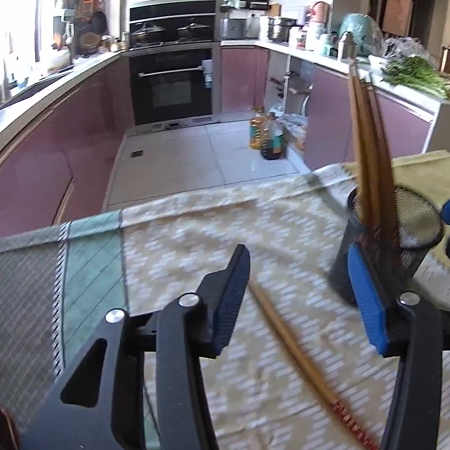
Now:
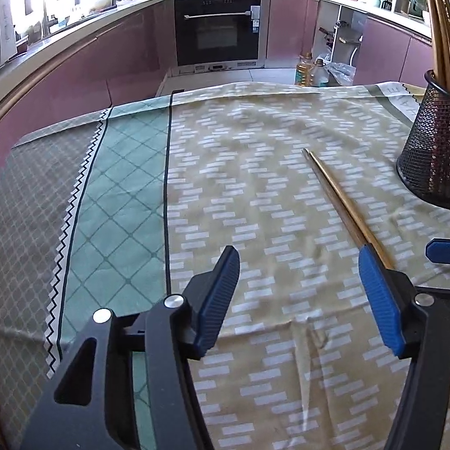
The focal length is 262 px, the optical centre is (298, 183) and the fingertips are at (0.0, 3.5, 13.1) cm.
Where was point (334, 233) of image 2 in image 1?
[271, 355]
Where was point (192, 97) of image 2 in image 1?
[138, 215]
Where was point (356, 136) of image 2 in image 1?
[292, 247]
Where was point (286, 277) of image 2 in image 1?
[236, 395]
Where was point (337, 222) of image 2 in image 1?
[273, 345]
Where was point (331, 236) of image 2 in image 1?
[269, 358]
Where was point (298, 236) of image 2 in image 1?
[242, 361]
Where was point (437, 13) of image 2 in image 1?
[359, 115]
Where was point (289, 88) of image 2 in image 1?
[227, 196]
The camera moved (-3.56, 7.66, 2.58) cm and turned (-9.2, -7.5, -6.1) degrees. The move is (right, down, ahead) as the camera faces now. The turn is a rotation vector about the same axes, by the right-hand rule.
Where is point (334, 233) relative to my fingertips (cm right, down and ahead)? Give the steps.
Same point in image 1: (271, 355)
Lens distortion: too large to triangulate
Depth by eye ≈ 18.0 cm
Right of the camera = (x − centre x) × depth / focal length = (334 − 298) × 18.0 / 262 = 2.5 cm
Down from the camera = (y − centre y) × depth / focal length = (233 − 183) × 18.0 / 262 = 3.4 cm
From the fingertips = (right, down, depth) − fingertips = (2.5, 3.4, 18.0) − (0.0, 3.5, 13.1) = (2.5, -0.1, 4.9) cm
Between the fingers? no
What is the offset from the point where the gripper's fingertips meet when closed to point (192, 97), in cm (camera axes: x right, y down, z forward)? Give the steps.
Same point in image 1: (138, 215)
Lens distortion: too large to triangulate
Depth by eye ≈ 28.3 cm
Right of the camera ≈ -12.7 cm
Down from the camera ≈ -10.3 cm
From the fingertips = (right, down, depth) − fingertips = (-12.7, -10.3, 28.3) − (0.0, 3.5, 13.1) = (-12.7, -13.8, 15.2) cm
Between the fingers? no
